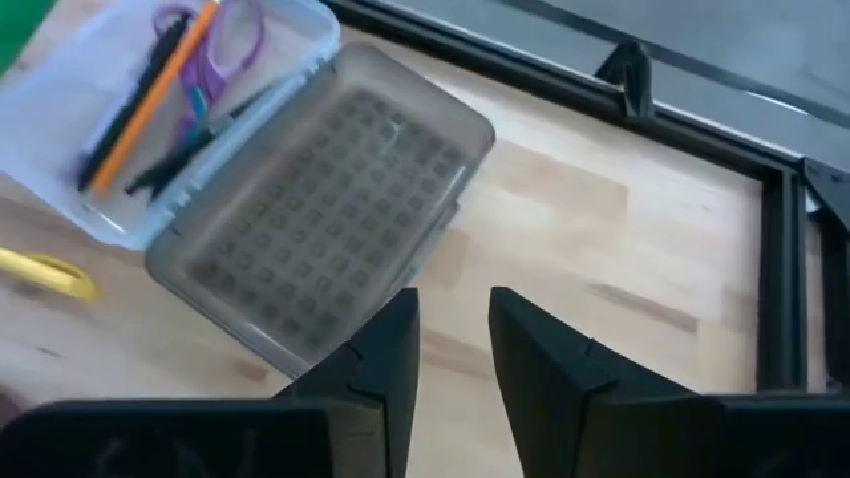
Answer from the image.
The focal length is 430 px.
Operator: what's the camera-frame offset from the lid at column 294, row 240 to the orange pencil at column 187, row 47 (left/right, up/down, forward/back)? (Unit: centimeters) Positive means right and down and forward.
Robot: (-8.3, -14.1, 1.5)
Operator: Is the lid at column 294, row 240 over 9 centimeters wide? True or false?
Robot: true
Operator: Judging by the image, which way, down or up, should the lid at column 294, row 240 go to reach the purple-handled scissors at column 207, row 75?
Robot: up
